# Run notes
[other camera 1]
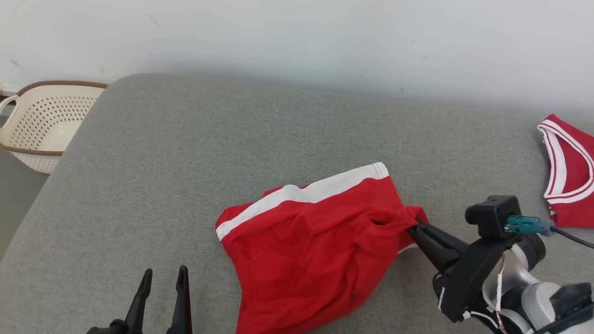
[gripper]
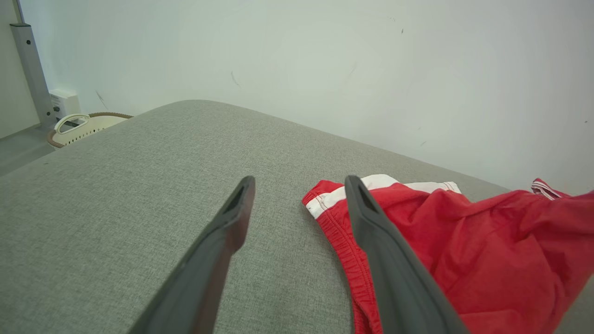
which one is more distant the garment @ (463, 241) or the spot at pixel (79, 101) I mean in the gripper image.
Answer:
the spot at pixel (79, 101)
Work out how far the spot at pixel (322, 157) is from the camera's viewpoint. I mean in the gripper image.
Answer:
roughly 34.0 centimeters
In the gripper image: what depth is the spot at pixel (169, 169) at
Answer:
roughly 25.1 centimeters
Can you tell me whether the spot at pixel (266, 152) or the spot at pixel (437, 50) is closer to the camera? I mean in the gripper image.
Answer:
the spot at pixel (266, 152)
